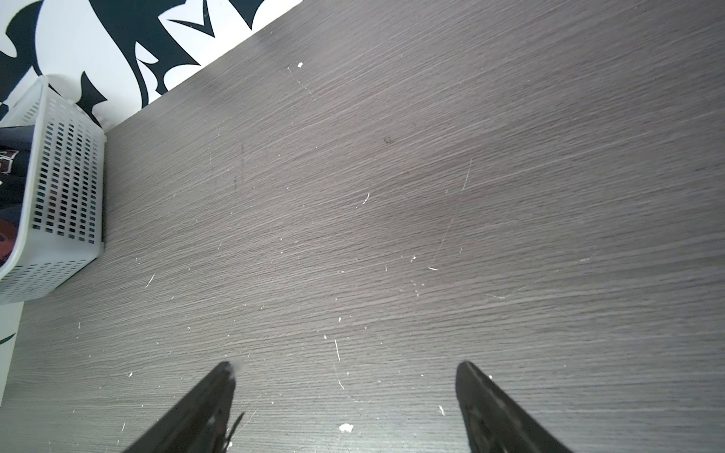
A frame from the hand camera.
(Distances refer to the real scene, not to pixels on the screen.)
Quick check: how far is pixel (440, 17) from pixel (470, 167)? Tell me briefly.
roughly 6.5 in
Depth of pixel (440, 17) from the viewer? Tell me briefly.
It's about 10.5 in away.
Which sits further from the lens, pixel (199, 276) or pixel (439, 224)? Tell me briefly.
The farther one is pixel (199, 276).
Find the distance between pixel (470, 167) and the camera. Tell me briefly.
8.6 in, roughly.
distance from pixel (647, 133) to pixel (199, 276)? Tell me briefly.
I get 17.3 in.
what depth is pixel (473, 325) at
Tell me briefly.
About 7.5 in from the camera.
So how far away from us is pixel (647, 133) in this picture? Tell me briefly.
It's roughly 6.9 in from the lens.
